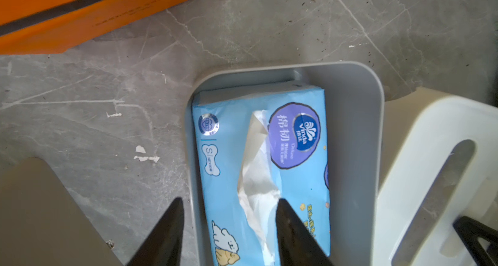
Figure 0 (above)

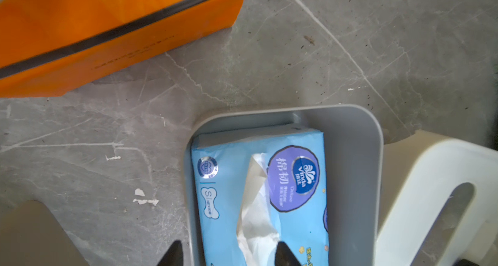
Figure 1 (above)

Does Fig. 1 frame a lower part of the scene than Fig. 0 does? No.
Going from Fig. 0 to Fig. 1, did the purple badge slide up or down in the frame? Down.
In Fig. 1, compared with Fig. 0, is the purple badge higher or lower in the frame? Lower.
